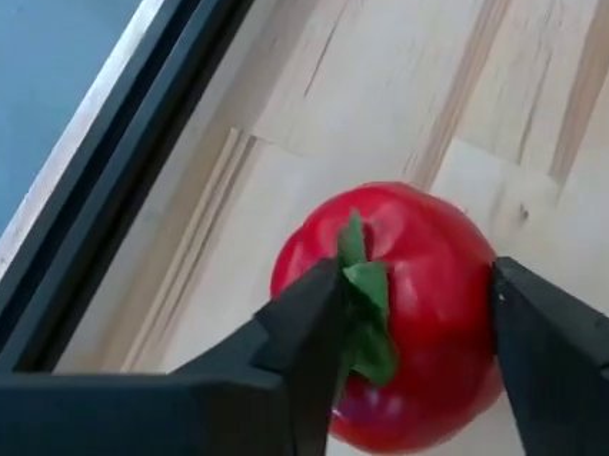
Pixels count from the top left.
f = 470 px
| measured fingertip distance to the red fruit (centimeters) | 3 |
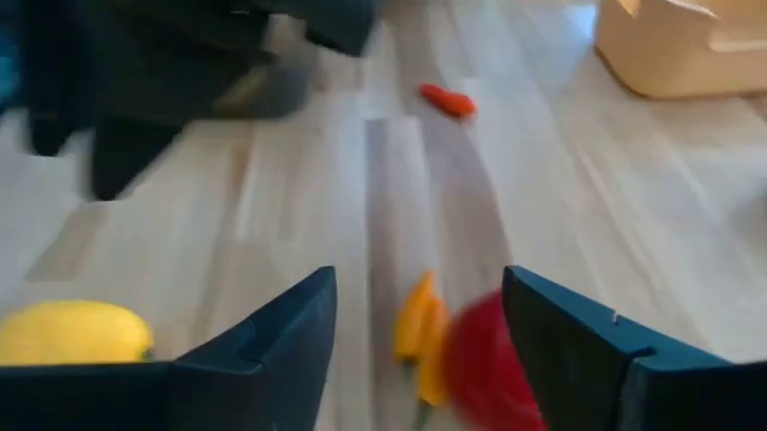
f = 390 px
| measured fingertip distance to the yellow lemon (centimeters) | 17 |
